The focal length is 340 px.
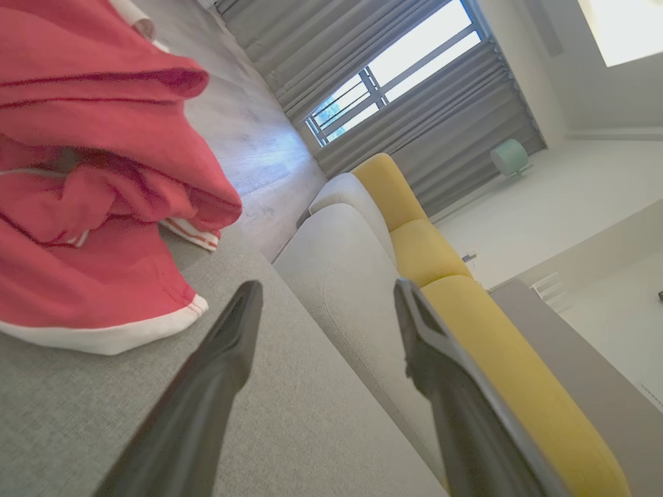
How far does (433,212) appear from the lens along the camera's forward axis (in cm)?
377.4

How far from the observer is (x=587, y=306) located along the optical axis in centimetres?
178.6

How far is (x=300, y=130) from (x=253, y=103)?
1152mm

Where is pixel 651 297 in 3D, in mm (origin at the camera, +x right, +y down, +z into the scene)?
(1546, 237, 1586)

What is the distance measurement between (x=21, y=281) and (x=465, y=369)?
175 mm

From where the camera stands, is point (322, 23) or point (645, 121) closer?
point (645, 121)

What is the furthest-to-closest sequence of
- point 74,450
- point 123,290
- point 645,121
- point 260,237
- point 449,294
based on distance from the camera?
point 645,121
point 449,294
point 260,237
point 123,290
point 74,450

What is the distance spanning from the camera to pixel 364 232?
1358mm

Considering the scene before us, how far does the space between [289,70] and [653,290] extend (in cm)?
338.1

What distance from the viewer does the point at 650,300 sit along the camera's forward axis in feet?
5.174

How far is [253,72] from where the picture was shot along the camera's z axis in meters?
3.170

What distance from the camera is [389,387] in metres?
0.683

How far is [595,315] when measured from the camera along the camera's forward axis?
5.563ft

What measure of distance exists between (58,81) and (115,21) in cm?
6.5

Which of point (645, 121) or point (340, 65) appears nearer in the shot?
point (645, 121)

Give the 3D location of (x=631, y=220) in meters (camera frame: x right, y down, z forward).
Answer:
(1.590, -0.149, 1.767)

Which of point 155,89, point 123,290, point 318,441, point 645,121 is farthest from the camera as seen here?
point 645,121

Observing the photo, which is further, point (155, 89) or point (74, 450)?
point (155, 89)

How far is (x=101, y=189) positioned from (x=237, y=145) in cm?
167.6

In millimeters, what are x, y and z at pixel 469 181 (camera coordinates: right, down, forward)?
(1482, -712, 3658)

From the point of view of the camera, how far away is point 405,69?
139.96 inches

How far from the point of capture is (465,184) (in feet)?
12.038

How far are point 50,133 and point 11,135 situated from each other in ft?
0.048
